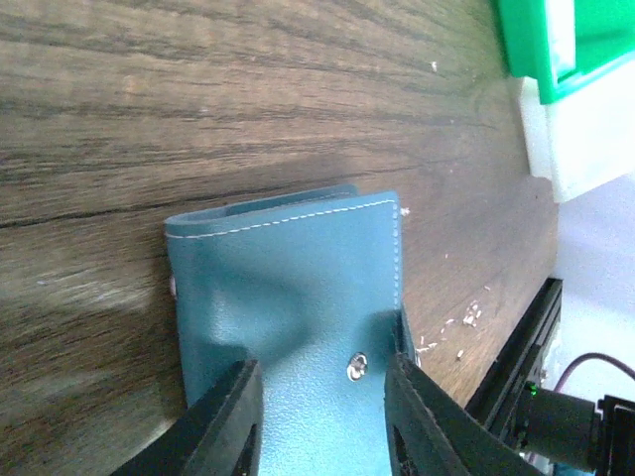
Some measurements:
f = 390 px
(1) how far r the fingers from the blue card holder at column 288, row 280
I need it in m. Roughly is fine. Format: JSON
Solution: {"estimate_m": 0.03}
